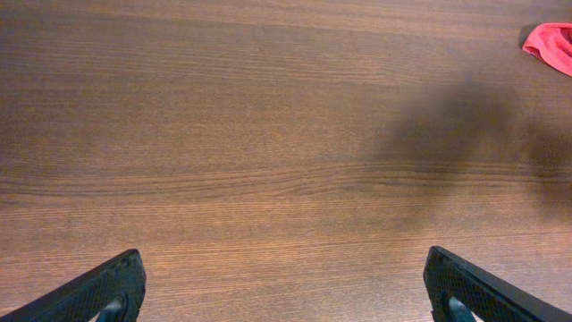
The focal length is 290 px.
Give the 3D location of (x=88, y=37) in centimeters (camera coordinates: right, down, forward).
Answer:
(-26.9, -16.9, 39.1)

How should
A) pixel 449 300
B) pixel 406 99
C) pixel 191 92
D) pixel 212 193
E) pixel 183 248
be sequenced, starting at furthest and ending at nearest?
pixel 406 99 > pixel 191 92 > pixel 212 193 > pixel 183 248 > pixel 449 300

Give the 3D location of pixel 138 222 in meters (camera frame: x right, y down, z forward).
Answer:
(-0.162, 0.066, 0.315)

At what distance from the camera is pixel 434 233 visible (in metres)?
0.367

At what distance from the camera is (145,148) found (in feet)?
1.137

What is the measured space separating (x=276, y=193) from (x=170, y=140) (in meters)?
0.145

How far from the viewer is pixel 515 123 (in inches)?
18.11

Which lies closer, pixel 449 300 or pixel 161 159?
pixel 449 300

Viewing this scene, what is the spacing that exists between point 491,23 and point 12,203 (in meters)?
0.781

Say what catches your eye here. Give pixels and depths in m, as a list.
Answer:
- red cloth (550, 45): 0.534 m

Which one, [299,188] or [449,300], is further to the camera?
[299,188]

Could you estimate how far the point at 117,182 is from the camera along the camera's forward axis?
326 mm

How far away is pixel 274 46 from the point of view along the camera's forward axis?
43.7 cm

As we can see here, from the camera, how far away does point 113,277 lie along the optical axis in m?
0.079

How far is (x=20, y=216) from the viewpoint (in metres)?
0.298

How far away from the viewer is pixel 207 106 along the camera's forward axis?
1.248 ft

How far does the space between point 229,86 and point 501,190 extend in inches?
16.17

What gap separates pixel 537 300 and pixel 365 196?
1.027 feet
